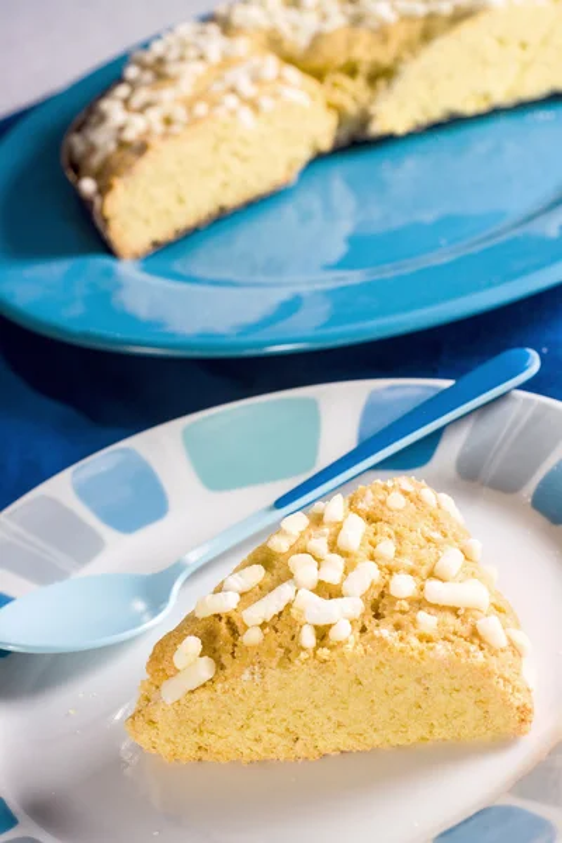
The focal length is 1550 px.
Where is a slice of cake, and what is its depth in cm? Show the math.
Position in the image: (342, 641)
Edge pixels: (128, 720), (505, 599)
Span in pixels = √((505 − 128)² + (720 − 599)²) = 396 px
Physical span ≈ 8.9 cm
Depth = focal length × physical span / span in pixels = 1550 × 8.9 / 396 = 34.8 cm
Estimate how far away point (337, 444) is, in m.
0.42
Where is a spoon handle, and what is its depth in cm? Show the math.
Position in the image: (382, 444)
Edge pixels: (180, 565), (537, 354)
Span in pixels = √((537 − 180)² + (565 − 354)²) = 415 px
Physical span ≈ 10.8 cm
Depth = focal length × physical span / span in pixels = 1550 × 10.8 / 415 = 40.3 cm
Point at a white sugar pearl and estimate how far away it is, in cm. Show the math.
Position in the image: (187, 679)
Edge pixels: (162, 697), (214, 662)
Span in pixels = √((214 − 162)² + (697 − 662)²) = 63 px
Physical span ≈ 1.4 cm
Depth = focal length × physical span / span in pixels = 1550 × 1.4 / 63 = 34.4 cm
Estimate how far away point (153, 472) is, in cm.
41.9
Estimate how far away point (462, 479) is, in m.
0.40
